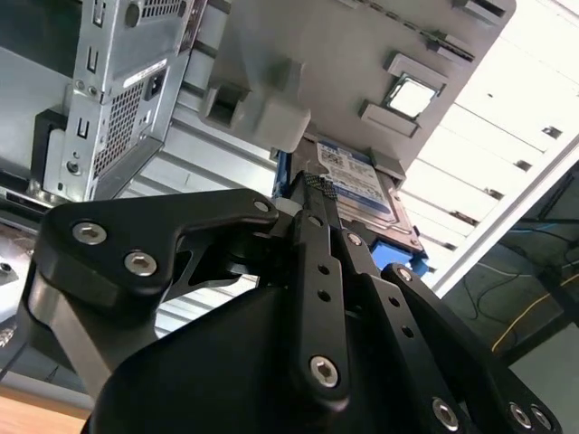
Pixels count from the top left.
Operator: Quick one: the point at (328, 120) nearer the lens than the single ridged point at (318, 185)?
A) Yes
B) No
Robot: B) No
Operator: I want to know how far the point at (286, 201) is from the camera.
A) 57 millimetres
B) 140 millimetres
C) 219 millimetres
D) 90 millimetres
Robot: B) 140 millimetres
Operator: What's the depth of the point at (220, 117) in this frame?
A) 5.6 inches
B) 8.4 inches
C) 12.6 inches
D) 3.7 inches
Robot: C) 12.6 inches
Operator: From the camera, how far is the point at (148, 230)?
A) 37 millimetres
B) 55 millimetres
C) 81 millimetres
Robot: C) 81 millimetres
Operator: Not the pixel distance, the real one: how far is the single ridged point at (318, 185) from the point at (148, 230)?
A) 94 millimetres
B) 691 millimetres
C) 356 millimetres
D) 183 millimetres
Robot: A) 94 millimetres
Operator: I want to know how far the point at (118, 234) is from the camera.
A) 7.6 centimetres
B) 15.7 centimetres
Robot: A) 7.6 centimetres
